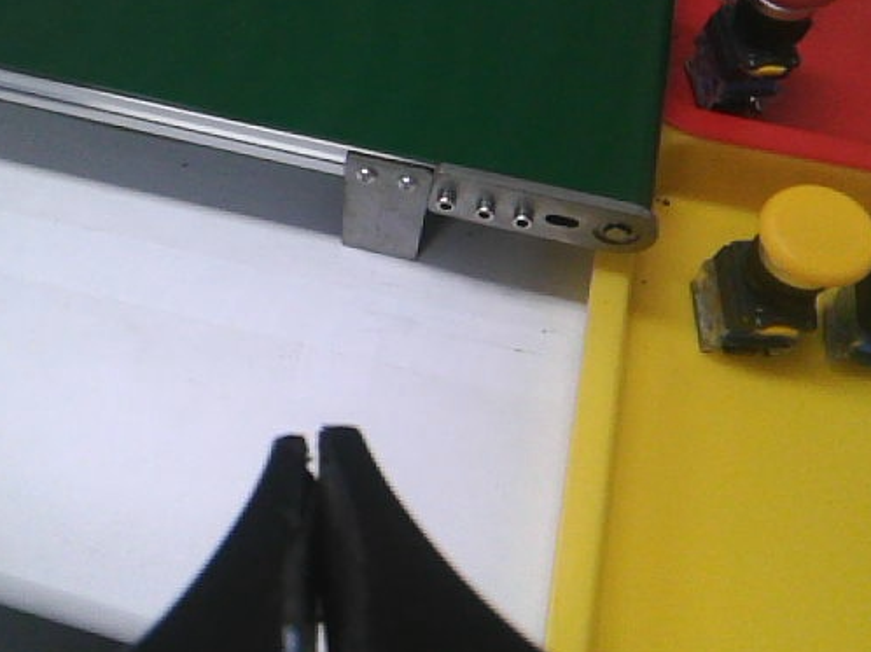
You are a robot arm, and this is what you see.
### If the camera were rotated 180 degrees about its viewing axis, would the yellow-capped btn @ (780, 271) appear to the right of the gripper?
no

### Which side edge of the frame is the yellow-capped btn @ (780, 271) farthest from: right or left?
left

